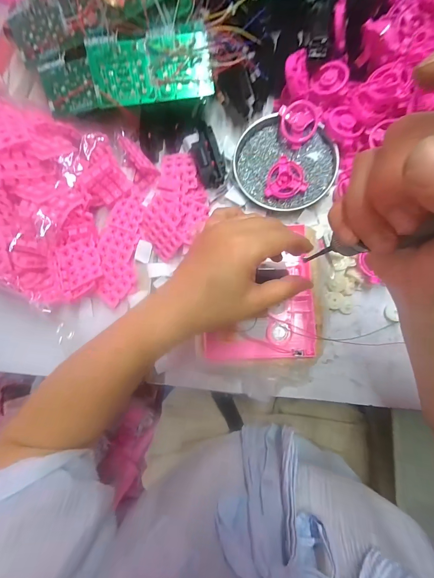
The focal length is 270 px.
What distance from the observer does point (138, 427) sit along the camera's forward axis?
713 millimetres

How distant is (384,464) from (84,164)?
2.342 feet

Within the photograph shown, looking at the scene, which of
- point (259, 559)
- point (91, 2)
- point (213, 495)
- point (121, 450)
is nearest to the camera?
point (259, 559)

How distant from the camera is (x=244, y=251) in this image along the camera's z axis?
0.625ft

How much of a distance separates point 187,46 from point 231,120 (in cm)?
10.4

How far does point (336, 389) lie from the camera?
345 millimetres

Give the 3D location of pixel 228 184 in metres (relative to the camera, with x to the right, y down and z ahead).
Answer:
(0.016, -0.146, 0.372)

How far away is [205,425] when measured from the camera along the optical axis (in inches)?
15.81

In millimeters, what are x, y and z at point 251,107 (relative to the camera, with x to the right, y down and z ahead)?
(48, -251, 370)

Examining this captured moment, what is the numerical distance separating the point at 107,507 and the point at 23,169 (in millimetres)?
386

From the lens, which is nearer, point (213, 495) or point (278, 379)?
point (213, 495)

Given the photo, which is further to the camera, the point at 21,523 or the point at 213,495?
the point at 213,495

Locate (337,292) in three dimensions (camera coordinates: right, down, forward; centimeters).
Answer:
(15.9, 0.4, 35.1)

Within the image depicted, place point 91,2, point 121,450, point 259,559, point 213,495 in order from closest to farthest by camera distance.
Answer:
point 259,559
point 213,495
point 91,2
point 121,450

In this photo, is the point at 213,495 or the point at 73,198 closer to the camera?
the point at 213,495

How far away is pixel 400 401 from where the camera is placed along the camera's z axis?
0.33 m

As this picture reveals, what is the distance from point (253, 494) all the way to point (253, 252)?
21.4cm

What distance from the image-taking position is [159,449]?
17.49 inches

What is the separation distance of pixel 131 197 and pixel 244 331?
0.25m

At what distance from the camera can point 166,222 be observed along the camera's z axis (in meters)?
0.34

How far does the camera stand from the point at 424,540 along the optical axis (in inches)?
8.45

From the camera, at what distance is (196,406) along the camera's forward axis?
41.0 cm

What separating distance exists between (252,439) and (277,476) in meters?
0.06
